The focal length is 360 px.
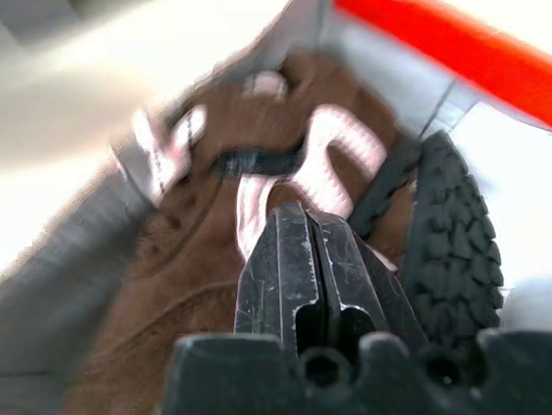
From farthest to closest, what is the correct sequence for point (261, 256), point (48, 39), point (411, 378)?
point (48, 39) > point (261, 256) > point (411, 378)

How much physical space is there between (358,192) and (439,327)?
57 millimetres

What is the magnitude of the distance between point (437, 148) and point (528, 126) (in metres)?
0.034

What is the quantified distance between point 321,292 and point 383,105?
0.123 m

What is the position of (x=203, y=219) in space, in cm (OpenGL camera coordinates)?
(-2.7, -0.4, -13.3)

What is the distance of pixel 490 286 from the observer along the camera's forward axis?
0.132 meters

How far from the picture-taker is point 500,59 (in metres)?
0.132

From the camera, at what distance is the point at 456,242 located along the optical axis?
136 millimetres

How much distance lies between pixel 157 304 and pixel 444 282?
0.324 ft

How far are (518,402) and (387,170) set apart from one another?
0.112 meters

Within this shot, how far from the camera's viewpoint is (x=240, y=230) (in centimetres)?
12.9

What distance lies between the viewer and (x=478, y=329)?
0.385ft

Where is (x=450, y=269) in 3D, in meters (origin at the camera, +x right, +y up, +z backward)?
(0.063, -0.022, -0.130)

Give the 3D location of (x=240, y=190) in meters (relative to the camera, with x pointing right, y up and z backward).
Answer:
(-0.013, 0.006, -0.135)

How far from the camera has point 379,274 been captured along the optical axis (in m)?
0.070

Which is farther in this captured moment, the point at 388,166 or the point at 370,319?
the point at 388,166

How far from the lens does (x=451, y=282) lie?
127mm

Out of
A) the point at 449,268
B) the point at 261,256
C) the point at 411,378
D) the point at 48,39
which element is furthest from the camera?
the point at 48,39

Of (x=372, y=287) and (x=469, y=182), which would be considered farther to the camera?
(x=469, y=182)

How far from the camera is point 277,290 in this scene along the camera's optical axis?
64 mm

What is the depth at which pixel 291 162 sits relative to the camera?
14.0 cm

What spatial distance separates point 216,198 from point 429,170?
9.0cm
